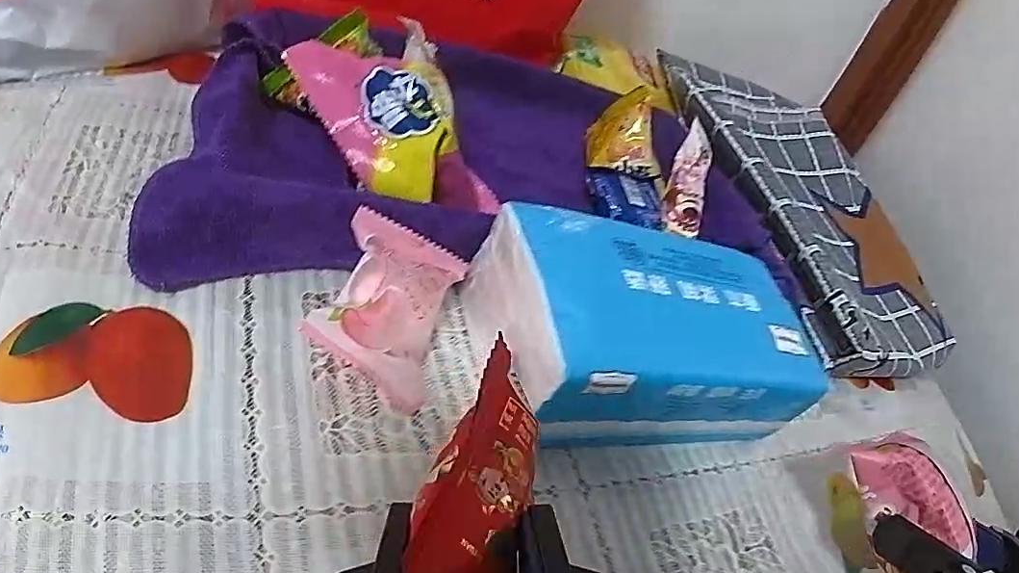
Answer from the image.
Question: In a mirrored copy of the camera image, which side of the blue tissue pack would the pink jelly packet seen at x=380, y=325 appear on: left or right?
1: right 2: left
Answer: 1

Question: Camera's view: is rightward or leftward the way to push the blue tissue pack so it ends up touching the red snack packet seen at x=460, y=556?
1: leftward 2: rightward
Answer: 1

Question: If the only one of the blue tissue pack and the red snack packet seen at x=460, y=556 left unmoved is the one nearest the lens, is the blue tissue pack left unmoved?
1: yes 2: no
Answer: 2

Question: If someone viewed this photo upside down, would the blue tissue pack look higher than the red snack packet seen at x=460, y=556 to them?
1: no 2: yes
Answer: 1

